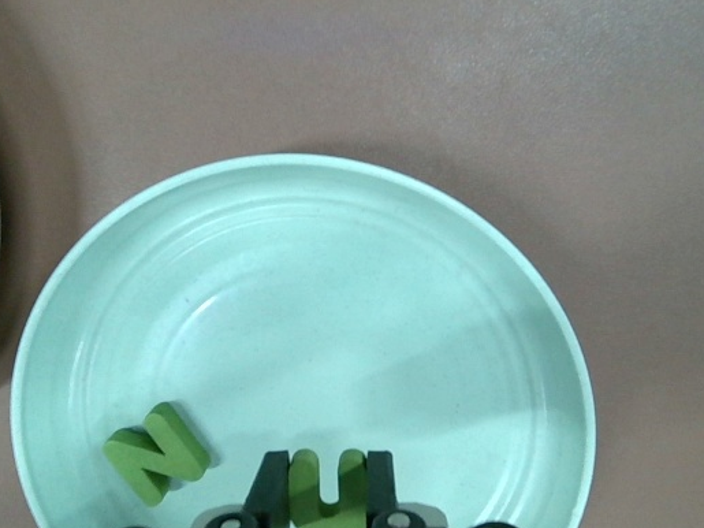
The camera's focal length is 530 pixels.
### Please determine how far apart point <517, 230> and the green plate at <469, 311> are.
distance from point <517, 230> to the green plate at <469, 311> is roughly 3.4cm

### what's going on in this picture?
a gripper is holding a green letter-shaped piece over a pale mint-green plate, with another green letter piece lying on the plate's left side.

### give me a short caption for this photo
a gripper handles green letters at a mint plate.

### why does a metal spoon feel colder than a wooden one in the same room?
metal conducts heat away from your hand faster than wood does.

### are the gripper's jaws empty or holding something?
holding something

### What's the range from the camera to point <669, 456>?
Point <669, 456> appears at a camera distance of 19.8cm.

